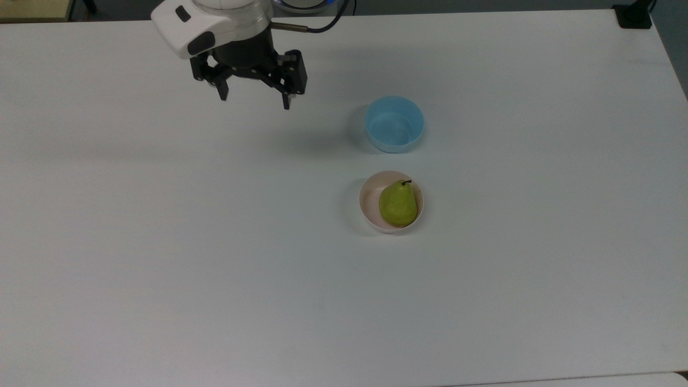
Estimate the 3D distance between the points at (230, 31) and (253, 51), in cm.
5.4
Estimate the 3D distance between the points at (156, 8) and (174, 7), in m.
0.024
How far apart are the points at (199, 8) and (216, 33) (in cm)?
2.9
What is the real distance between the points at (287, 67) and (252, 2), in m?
0.119
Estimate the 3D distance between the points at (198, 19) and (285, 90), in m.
0.174
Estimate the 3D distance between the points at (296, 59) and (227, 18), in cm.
12.8
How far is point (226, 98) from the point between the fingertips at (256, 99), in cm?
4.4
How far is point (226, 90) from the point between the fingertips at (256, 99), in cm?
4.5
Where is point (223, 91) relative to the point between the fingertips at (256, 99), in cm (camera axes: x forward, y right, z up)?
-1.7, -4.4, 0.8
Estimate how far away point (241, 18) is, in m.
0.507
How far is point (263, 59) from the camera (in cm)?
58.6
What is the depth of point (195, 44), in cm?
50.9
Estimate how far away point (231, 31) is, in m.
0.516
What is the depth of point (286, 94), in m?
0.662
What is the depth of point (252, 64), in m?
0.582
